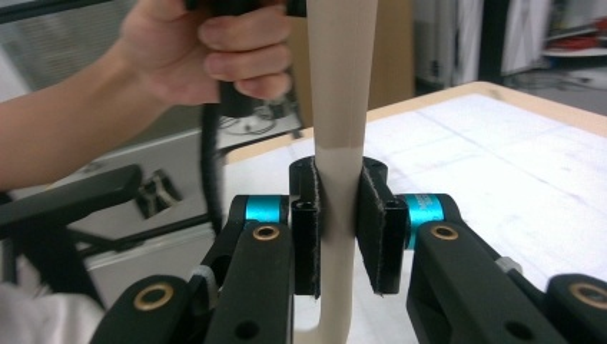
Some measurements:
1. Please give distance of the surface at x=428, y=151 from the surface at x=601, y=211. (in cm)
20.2 cm.
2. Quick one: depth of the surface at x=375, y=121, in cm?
59.5 cm.
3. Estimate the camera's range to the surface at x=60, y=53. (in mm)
2171 mm.
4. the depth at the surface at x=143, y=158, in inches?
97.2 in.
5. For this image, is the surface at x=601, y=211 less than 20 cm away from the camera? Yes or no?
No.
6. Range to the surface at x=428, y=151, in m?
0.458 m.
